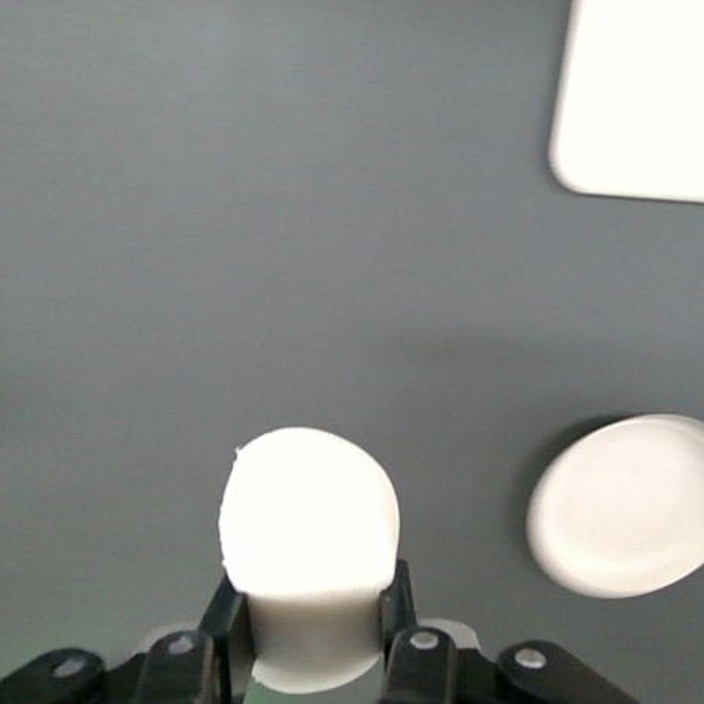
Estimate the small off-white bun at pixel [309, 516]'s real width, not how big it looks in the image.
Around 4.0 centimeters.
Give the true size of the small off-white bun at pixel [309, 516] along its longest axis.
Around 6.4 centimeters.
How far away does the small off-white bun at pixel [309, 516] sit from the point where this was shot?
Around 14.3 centimeters.
